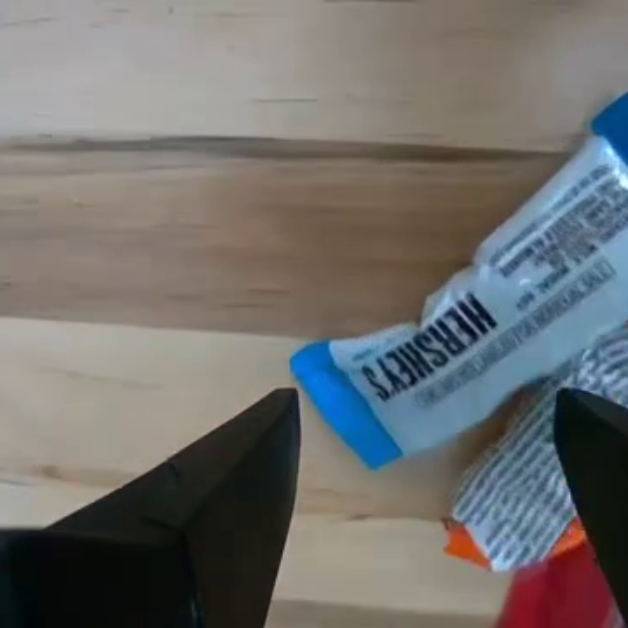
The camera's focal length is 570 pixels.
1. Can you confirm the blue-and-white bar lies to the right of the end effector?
Yes
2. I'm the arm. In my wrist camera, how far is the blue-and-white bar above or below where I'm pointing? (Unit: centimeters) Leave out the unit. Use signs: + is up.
2.5
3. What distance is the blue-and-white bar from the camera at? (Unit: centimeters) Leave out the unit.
10.4
